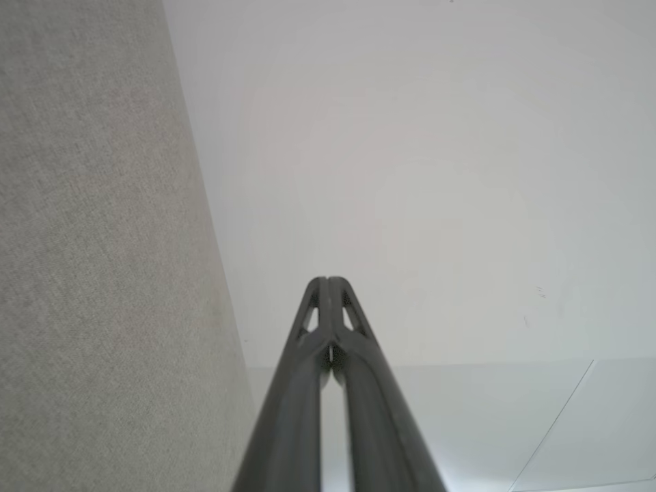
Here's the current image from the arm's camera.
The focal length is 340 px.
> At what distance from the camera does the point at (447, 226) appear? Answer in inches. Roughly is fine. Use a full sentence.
In camera coordinates, the point at (447, 226) has a depth of 23 in.
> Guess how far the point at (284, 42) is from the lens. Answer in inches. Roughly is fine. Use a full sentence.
Seen from the camera, the point at (284, 42) lies at a depth of 18 in.
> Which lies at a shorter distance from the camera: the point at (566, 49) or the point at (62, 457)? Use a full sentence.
Between the point at (566, 49) and the point at (62, 457), the lens is nearest to the point at (62, 457).
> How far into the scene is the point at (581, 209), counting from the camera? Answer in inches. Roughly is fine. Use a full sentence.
Seen from the camera, the point at (581, 209) lies at a depth of 22 in.
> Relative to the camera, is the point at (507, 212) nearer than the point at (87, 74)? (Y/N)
N.
